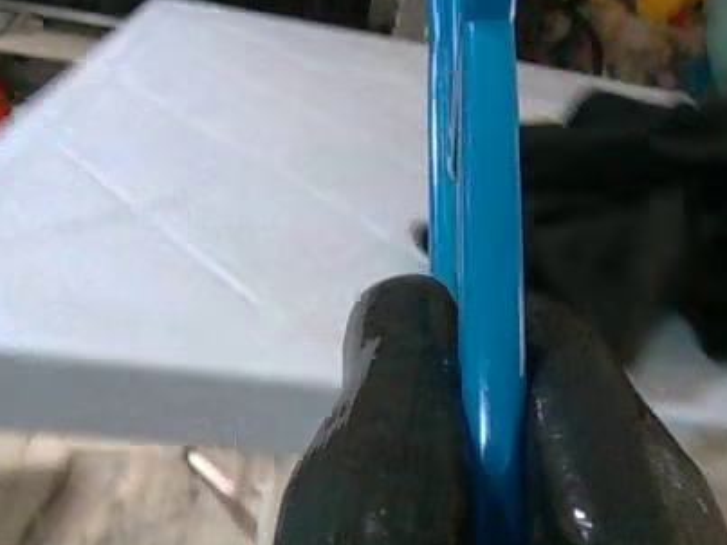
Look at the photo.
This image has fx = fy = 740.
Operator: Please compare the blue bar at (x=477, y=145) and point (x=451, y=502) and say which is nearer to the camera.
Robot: Point (x=451, y=502).
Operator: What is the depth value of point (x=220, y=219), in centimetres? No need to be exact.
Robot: 41 centimetres.
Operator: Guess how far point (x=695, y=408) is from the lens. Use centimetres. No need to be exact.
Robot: 33 centimetres.
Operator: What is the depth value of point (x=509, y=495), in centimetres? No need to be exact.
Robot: 7 centimetres.
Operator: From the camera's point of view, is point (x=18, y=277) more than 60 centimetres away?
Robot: No.
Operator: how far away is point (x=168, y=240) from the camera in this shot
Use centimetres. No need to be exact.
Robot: 38 centimetres.
